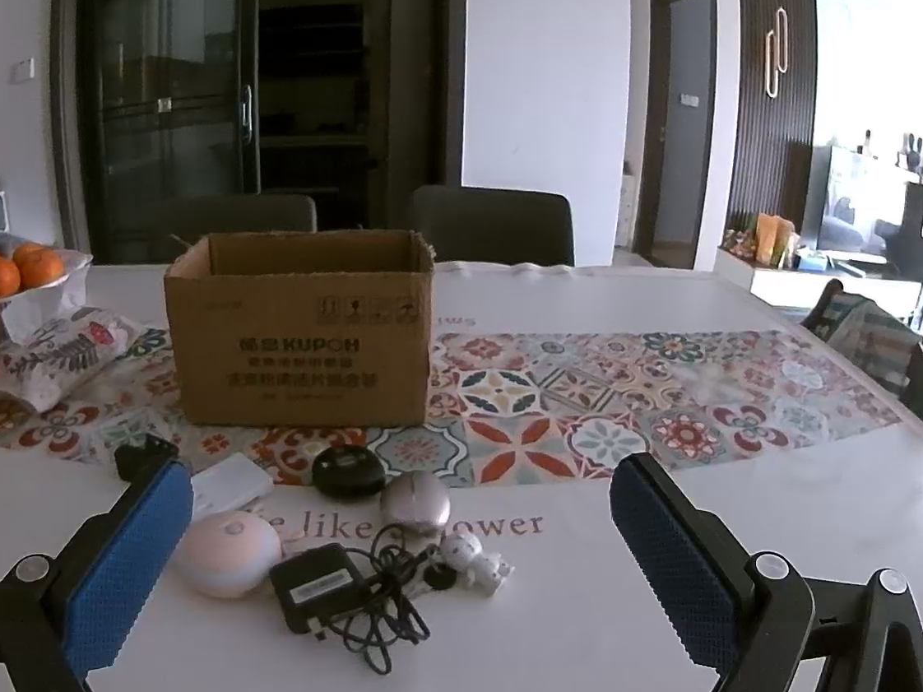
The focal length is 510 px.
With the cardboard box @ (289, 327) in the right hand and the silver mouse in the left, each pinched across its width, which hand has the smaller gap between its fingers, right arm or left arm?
left arm
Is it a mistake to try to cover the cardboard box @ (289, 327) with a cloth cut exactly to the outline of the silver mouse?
yes
